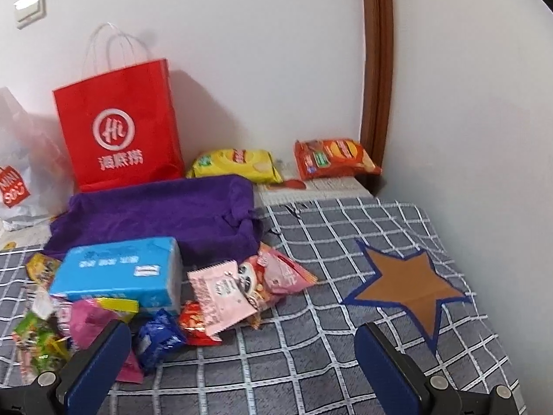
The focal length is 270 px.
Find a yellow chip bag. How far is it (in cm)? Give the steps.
Location: (236, 163)
Opposite edges: (192, 163), (275, 167)
Apparent size = sqrt((275 - 192)^2 + (167 - 163)^2) = 83 px
Physical size: about 17.2 cm
Depth = focal length * physical size / apparent size = 270 * 17.2 / 83 = 56.0 cm
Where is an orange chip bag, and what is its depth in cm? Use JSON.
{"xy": [332, 157], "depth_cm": 55.5}
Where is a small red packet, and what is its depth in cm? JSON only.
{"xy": [192, 321], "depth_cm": 26.1}
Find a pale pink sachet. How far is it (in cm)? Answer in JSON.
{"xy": [223, 299], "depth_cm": 26.2}
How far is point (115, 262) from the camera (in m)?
0.282
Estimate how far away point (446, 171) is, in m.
0.387
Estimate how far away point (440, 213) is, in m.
0.424
